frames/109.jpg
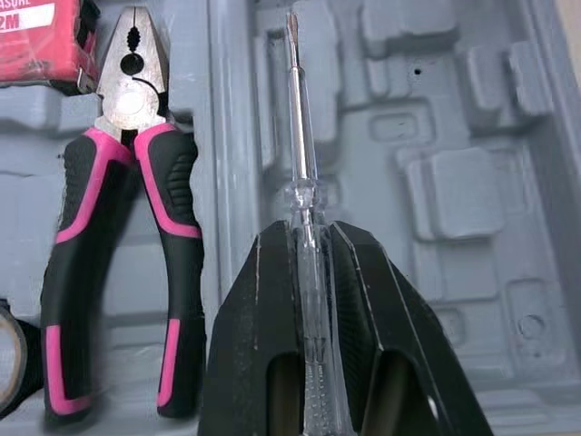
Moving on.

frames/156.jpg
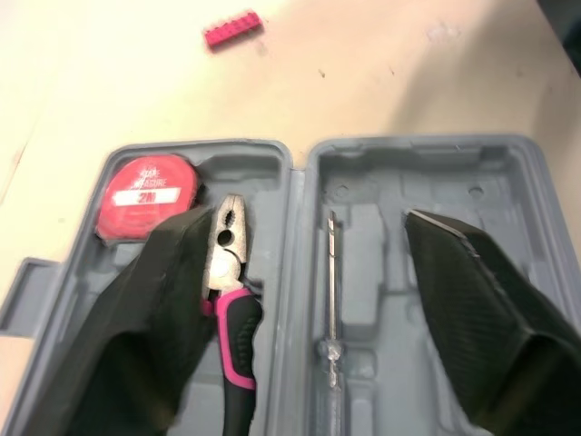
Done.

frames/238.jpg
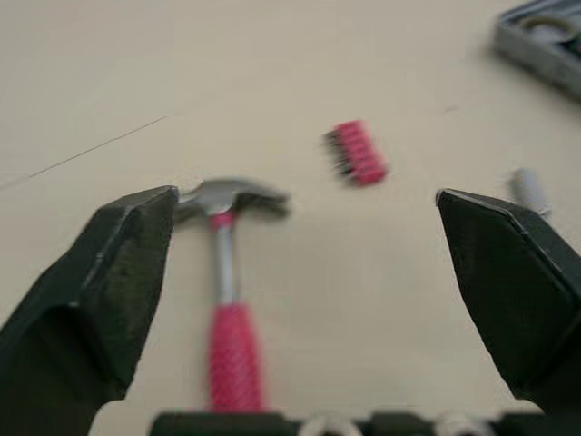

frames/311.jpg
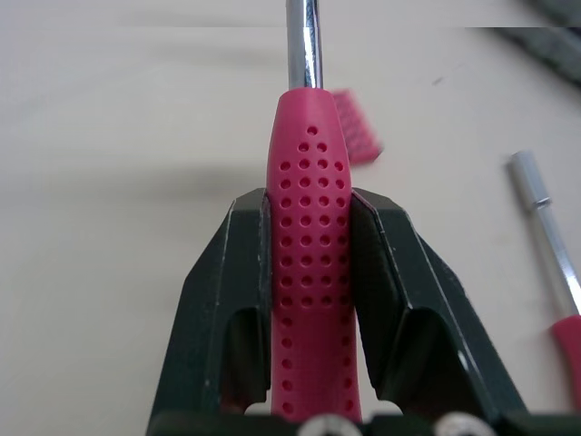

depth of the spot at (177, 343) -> 5.5 centimetres
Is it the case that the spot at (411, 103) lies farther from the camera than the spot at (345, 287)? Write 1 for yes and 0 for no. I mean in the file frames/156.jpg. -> 1
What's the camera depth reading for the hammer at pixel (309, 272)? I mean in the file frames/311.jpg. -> 7.8 centimetres
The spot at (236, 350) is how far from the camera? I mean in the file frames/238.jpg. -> 15.2 centimetres
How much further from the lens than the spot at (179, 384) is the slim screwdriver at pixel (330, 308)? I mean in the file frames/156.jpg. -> 9.8 centimetres
